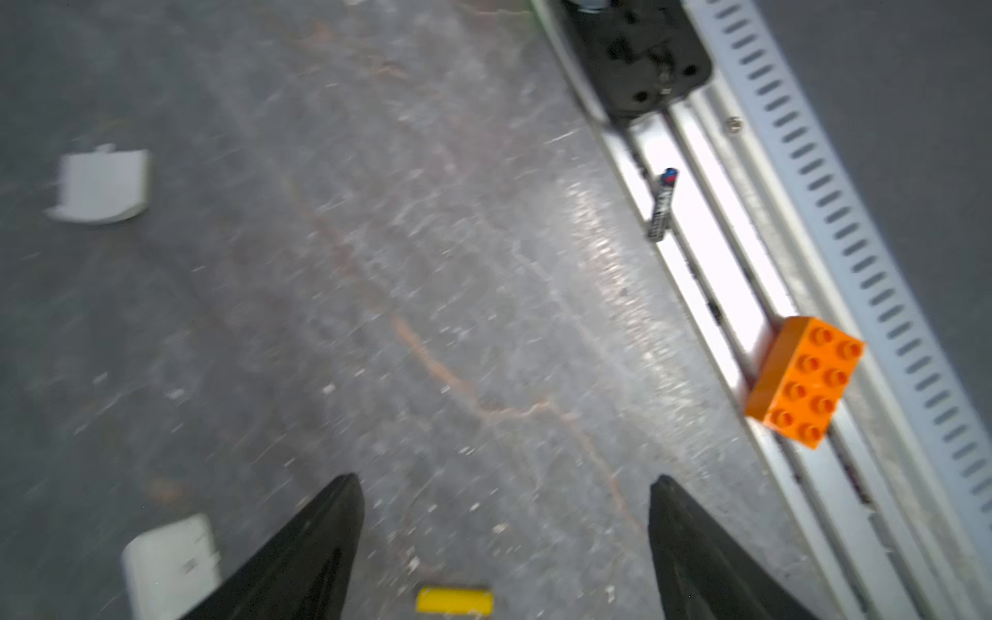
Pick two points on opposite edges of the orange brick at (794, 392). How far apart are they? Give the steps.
Real size: about 6.3 cm
Opposite edges: (776, 432), (827, 323)
Apparent size = sqrt((827 - 776)^2 + (432 - 323)^2) = 120 px
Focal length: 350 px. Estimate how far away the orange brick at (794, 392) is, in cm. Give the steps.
Distance from the camera = focal length * real size / apparent size = 350 * 6.3 / 120 = 18.4 cm
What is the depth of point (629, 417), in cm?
21.2
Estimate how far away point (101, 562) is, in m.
0.208
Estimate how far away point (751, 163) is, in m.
0.219
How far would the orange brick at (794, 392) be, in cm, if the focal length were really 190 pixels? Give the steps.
Distance from the camera = focal length * real size / apparent size = 190 * 6.3 / 120 = 10.0 cm
